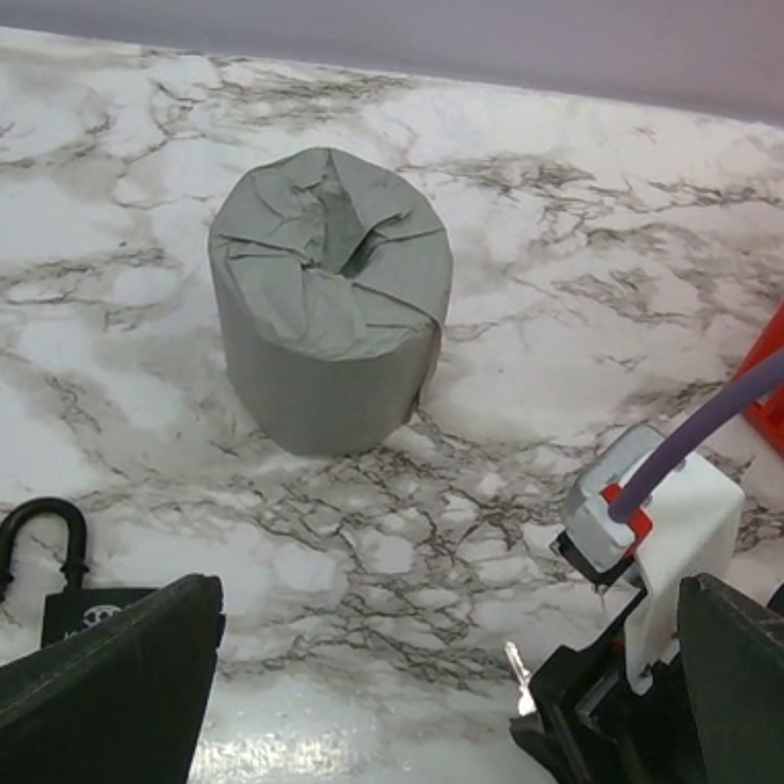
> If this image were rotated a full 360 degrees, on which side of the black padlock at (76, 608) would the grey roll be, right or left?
right
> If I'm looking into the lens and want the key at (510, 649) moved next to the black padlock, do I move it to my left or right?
right
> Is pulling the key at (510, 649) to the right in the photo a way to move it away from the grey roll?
yes
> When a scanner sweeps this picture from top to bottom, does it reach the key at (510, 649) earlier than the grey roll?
no
